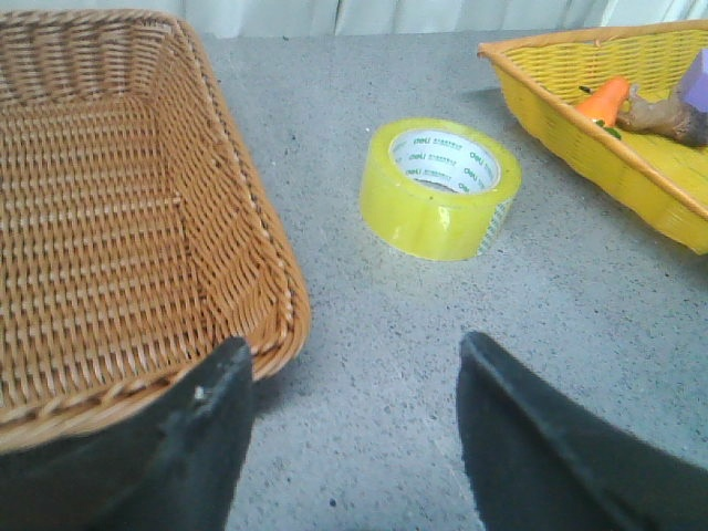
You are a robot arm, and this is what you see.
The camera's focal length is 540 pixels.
When you look at this photo, can you tell me which of the two, the spot at pixel (690, 214) or the spot at pixel (259, 321), is positioned farther away from the camera that took it? spot at pixel (690, 214)
between the spot at pixel (176, 303) and the spot at pixel (684, 76) which is further from camera spot at pixel (684, 76)
distance from camera to the spot at pixel (247, 268)? [cm] 28.6
When you look at this photo, can you tell me which of the two, the spot at pixel (592, 316) or the spot at pixel (220, 304), is positioned farther away from the camera that took it? spot at pixel (592, 316)
Estimate the true distance between the spot at pixel (592, 316) and the spot at pixel (176, 303). [cm] 26.6
